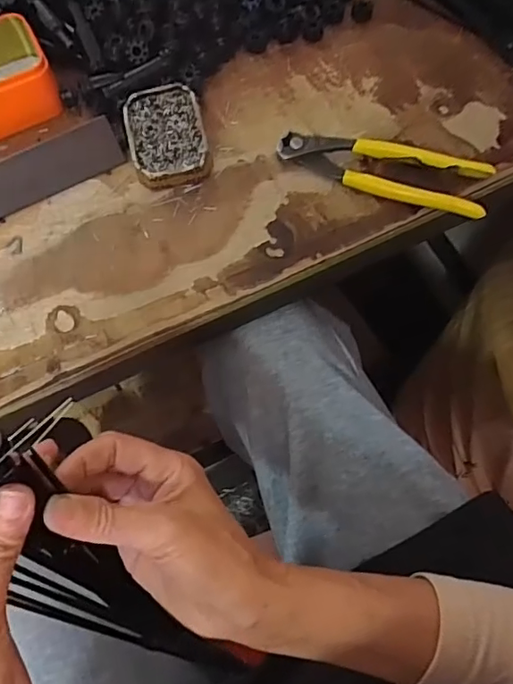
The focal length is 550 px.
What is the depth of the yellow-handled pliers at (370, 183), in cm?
43.2
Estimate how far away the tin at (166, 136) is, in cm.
45.0
